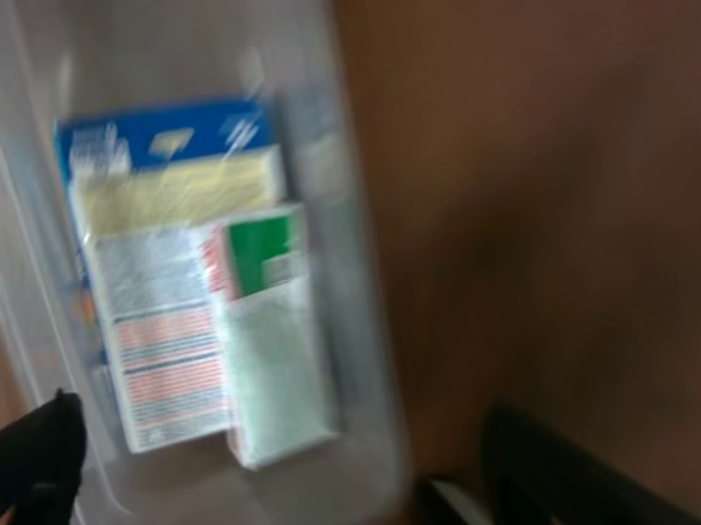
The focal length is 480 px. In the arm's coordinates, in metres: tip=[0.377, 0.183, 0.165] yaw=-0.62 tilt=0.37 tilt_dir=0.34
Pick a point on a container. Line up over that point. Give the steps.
Container: pixel (25, 63)
Spot straight below the gripper: (224, 303)
Error right in the picture ~ -0.093 m
Error up in the picture ~ 0.117 m
Picture right, in the arm's axes = (cos(yaw), sin(yaw)) = (cos(-0.62), sin(-0.62)) = (0.814, -0.581)
Picture up, in the arm's axes = (-sin(yaw), cos(yaw)) = (0.581, 0.814)
Move = error right * picture right + error up * picture up = -0.093 * (0.814, -0.581) + 0.117 * (0.581, 0.814) = (-0.008, 0.149) m
Goal = tip + move = (0.377, 0.183) + (-0.008, 0.149) = (0.369, 0.332) m
Length of the move = sqrt((-0.008)**2 + 0.149**2) = 0.149 m
Already lined up (within 0.02 m)? 0.149 >= 0.02, so no
